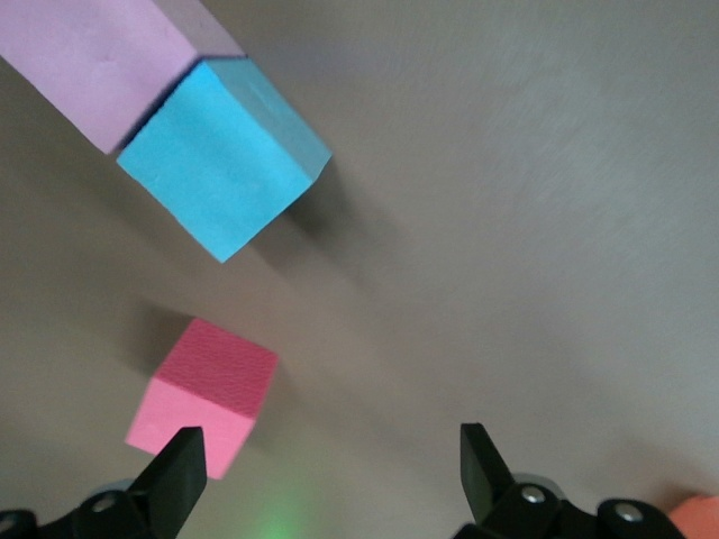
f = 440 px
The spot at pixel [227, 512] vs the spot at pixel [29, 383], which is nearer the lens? the spot at pixel [29, 383]
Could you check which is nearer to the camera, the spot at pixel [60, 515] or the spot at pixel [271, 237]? the spot at pixel [271, 237]
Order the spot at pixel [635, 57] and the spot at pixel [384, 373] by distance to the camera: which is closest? the spot at pixel [635, 57]
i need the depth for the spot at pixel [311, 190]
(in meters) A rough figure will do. 0.24 meters
